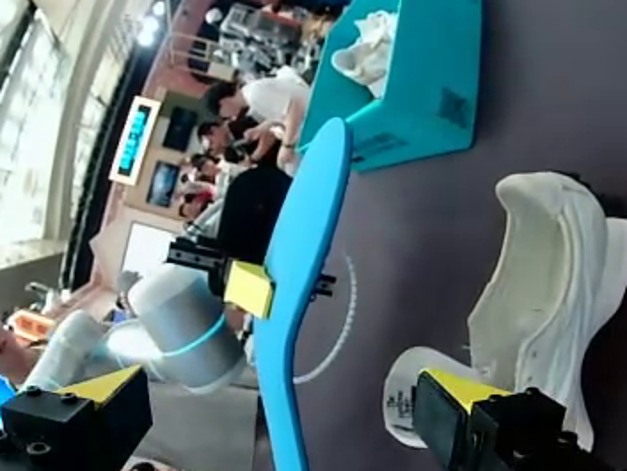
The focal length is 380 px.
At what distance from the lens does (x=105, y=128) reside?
6513 millimetres

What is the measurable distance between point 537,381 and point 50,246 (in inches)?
312.84

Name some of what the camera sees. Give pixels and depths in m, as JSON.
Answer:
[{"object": "insole", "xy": [302, 263], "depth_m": 0.178}, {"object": "shoe", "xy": [542, 283], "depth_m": 0.244}]

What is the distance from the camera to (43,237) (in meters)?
6.095

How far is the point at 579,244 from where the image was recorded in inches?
7.72

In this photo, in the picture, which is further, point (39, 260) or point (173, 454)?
point (39, 260)

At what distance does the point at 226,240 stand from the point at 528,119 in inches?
13.57

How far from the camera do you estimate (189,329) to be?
1.411ft

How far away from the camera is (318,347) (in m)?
0.748

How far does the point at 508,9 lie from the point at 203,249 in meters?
0.495

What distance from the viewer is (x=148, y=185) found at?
6880 millimetres

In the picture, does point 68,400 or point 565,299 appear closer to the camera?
point 68,400

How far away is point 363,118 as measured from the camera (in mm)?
459

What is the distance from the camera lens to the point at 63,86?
5365 millimetres

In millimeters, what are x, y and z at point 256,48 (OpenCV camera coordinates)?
(-718, -2485, 4498)

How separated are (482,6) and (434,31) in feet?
0.441

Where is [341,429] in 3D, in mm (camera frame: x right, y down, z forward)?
(52, 320, 560)

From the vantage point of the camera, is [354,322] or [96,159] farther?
[96,159]
